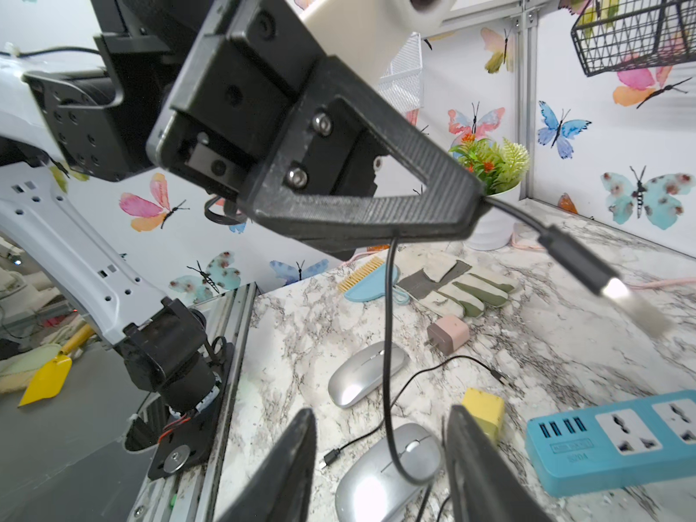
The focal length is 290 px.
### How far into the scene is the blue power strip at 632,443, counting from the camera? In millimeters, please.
222 millimeters.

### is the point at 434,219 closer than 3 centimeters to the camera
No.

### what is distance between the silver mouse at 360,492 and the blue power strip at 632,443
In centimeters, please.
23.6 centimeters.

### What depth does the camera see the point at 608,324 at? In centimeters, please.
34.9 centimeters.

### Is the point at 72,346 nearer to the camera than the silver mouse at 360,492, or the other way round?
The silver mouse at 360,492.

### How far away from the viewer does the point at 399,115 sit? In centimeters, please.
9.0 centimeters.

